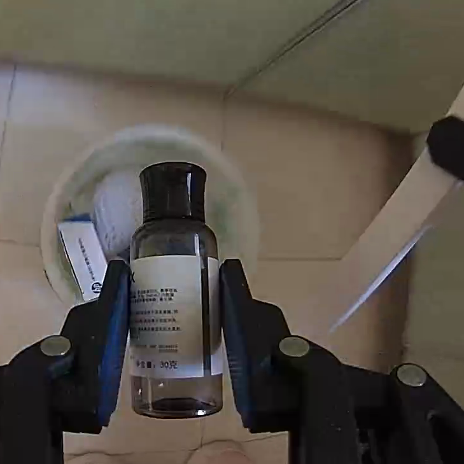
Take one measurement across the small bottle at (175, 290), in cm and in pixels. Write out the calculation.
Actual size ≈ 2.4 cm
Edges: (131, 290), (217, 290)
Size in pixels = 217 − 131 = 86 px
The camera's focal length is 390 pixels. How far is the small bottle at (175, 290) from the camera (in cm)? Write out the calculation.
Depth = focal length × actual size ÷ size in pixels = 390 × 2.4 ÷ 86 = 10.9 cm
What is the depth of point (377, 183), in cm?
51.4
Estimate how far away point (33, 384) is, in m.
0.07
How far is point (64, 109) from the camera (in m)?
0.42
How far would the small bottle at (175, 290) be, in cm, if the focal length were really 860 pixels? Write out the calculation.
Depth = focal length × actual size ÷ size in pixels = 860 × 2.4 ÷ 86 = 24.0 cm
